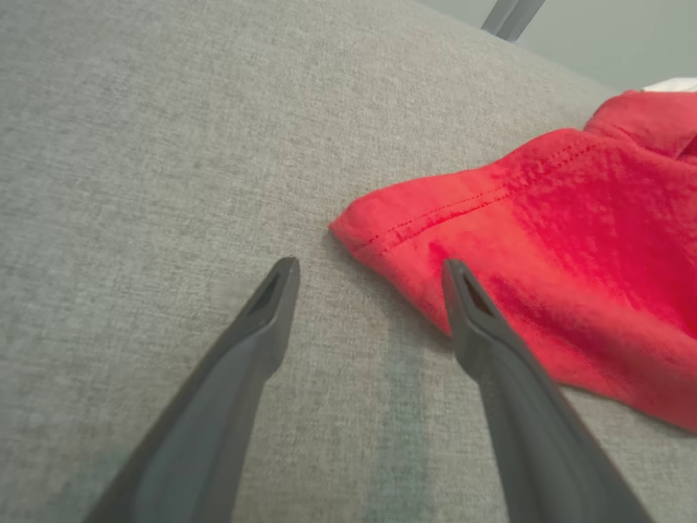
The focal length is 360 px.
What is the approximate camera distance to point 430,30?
0.743 ft

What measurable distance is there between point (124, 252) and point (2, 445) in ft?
0.17

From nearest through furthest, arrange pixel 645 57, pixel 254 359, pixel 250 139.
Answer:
pixel 254 359 < pixel 250 139 < pixel 645 57

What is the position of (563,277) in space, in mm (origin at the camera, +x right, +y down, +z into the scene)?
(86, 7, 138)

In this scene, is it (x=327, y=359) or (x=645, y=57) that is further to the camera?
(x=645, y=57)

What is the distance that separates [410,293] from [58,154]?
12.0 centimetres

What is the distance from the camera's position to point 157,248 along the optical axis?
0.347 ft

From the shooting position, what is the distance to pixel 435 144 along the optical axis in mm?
164

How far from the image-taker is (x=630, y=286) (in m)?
0.14

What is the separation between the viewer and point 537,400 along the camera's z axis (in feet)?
0.21

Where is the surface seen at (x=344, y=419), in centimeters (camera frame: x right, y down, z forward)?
(-0.1, 4.5, 10.1)

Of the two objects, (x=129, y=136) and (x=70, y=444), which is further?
(x=129, y=136)

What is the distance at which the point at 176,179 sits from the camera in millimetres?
117

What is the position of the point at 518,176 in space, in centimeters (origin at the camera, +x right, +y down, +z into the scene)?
(7.5, -3.7, 15.2)

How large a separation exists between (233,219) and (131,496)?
0.08 metres

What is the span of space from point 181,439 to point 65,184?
9.1cm

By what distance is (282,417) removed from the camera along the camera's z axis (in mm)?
97

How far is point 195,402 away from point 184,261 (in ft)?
0.18

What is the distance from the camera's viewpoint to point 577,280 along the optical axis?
140 mm

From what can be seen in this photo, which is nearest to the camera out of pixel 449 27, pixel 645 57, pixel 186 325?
pixel 186 325

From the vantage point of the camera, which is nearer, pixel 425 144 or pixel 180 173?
pixel 180 173

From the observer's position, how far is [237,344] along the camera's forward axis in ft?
0.24

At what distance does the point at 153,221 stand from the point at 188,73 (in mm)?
70
